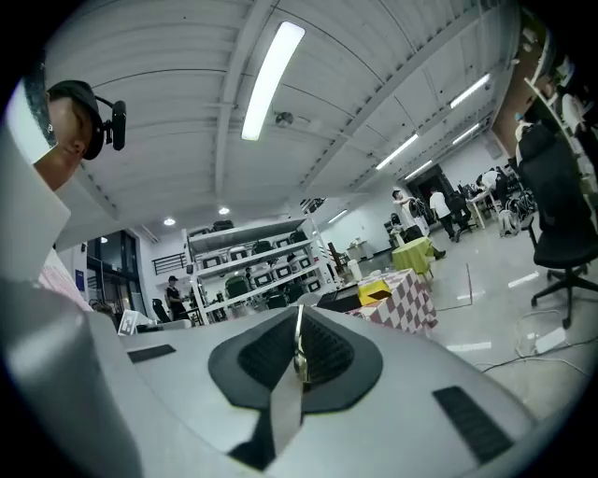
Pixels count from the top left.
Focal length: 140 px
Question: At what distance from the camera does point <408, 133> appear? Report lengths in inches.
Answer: 102.1in

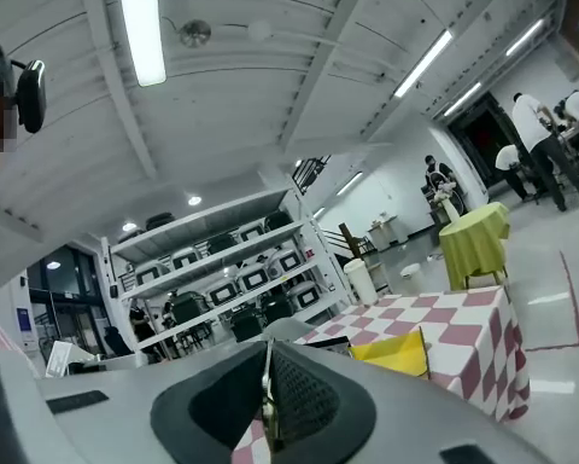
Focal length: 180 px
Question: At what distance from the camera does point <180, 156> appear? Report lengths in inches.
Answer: 85.0in

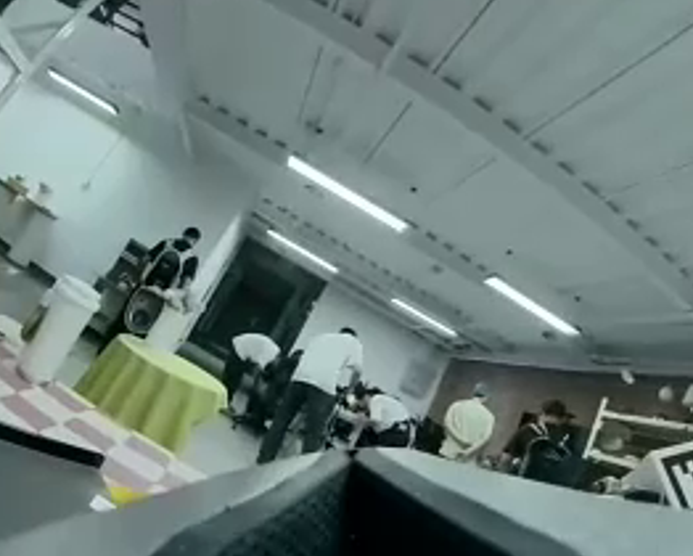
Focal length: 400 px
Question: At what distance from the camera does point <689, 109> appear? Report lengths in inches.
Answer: 65.3in

